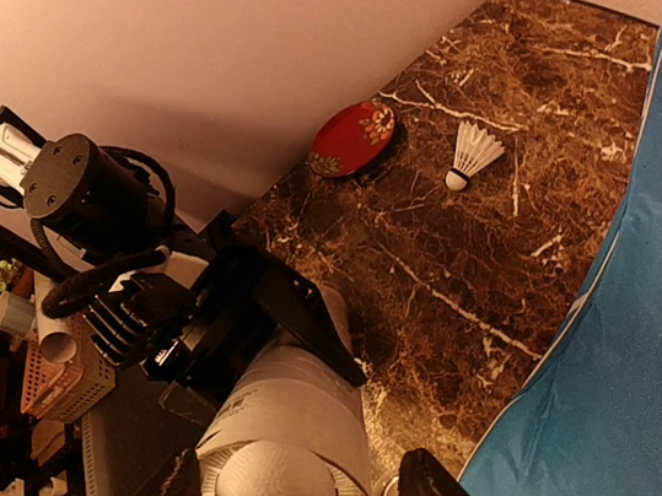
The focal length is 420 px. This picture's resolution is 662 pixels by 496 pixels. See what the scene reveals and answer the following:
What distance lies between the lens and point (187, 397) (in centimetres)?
21.5

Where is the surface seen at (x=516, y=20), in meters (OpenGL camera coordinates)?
(0.318, 0.381, -0.594)

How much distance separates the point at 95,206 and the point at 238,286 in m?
0.092

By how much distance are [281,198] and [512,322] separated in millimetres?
433

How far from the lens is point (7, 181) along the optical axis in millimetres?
330

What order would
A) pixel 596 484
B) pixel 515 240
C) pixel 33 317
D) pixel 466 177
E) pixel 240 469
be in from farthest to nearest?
1. pixel 33 317
2. pixel 466 177
3. pixel 515 240
4. pixel 596 484
5. pixel 240 469

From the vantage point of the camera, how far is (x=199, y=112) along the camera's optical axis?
0.636 meters

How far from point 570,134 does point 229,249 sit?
0.433 m

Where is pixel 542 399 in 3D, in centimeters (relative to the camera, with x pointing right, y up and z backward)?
(18.5, -12.9, -31.8)

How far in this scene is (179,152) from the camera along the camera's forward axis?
2.163ft

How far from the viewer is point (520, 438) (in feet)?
1.021

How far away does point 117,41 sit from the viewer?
0.512 m

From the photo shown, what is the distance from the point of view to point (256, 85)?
0.651 meters

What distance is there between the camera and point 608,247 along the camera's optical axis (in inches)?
13.44

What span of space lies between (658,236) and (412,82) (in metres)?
0.467

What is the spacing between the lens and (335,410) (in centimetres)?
15.1

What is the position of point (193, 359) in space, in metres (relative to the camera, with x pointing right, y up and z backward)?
(-0.075, -0.061, -0.216)

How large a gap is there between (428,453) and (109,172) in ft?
0.696

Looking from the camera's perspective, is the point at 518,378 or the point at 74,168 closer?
the point at 74,168

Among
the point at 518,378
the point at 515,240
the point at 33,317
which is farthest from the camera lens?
the point at 33,317

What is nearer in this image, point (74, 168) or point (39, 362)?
point (74, 168)

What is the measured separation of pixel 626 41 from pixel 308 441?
25.49 inches

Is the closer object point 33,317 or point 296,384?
point 296,384
